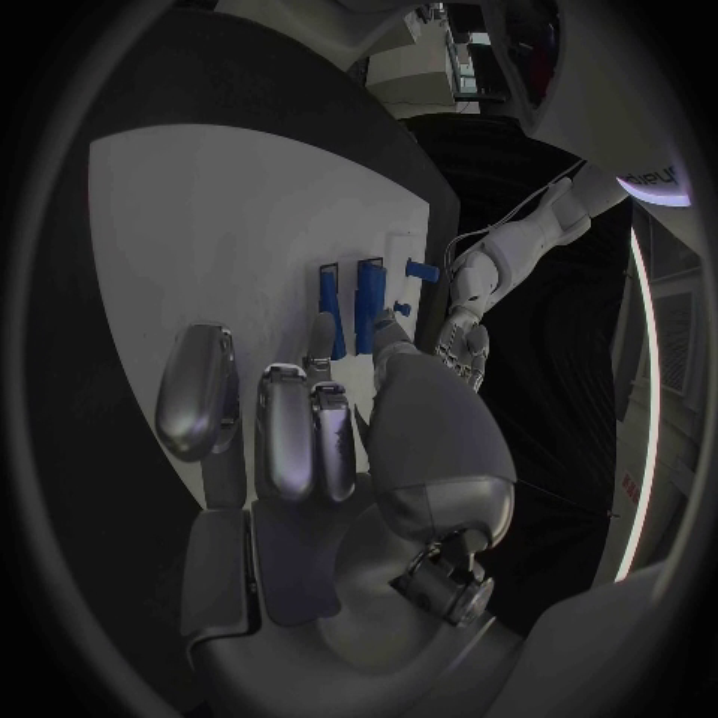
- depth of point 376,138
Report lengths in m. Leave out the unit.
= 0.154
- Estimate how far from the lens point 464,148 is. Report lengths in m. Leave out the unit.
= 0.874
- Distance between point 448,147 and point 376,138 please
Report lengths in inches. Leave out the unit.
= 51.5
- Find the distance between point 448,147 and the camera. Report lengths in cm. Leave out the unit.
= 92.0
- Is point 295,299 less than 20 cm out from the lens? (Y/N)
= Y
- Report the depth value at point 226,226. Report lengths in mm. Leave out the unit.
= 83
